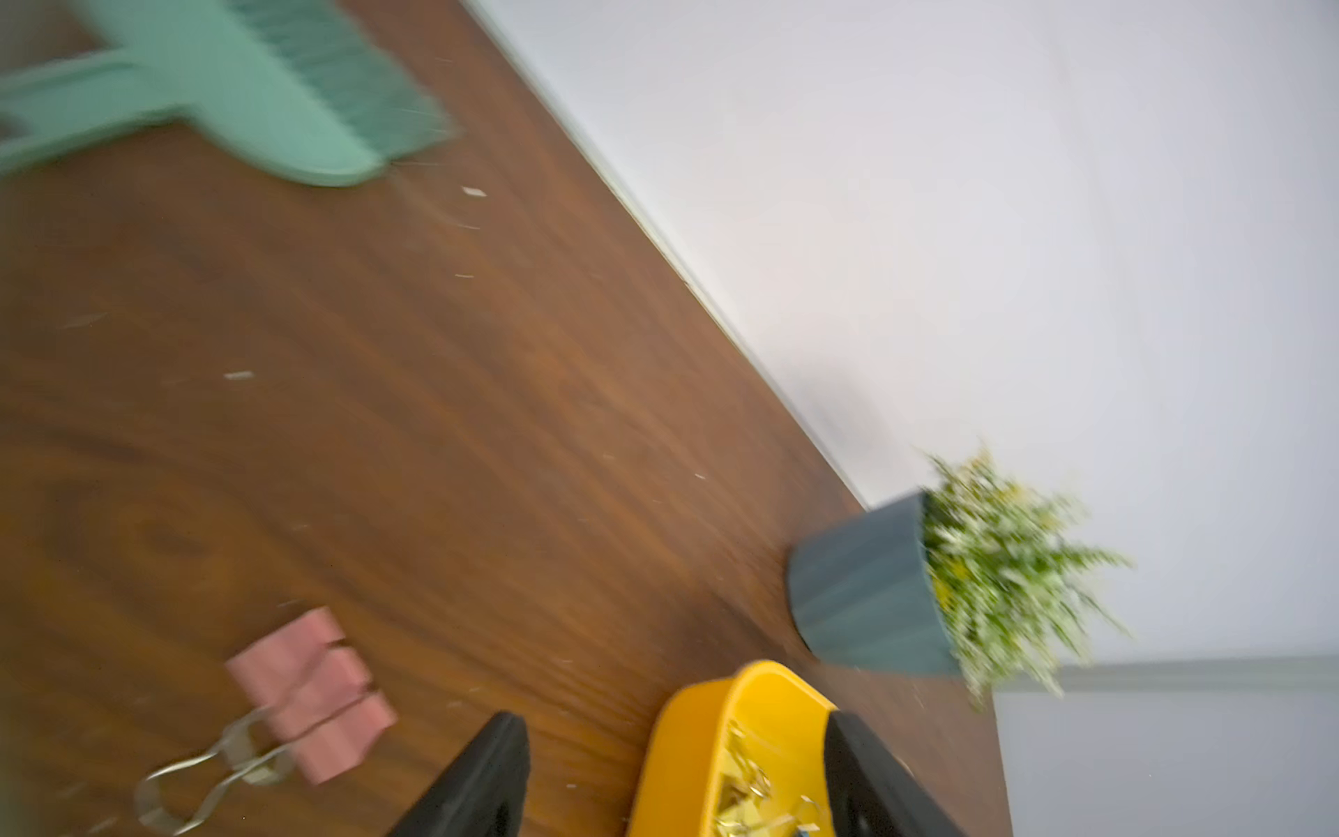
How long is the pink clip located at (x=300, y=675), measured along its longest visible side, in millimeters?
54 millimeters
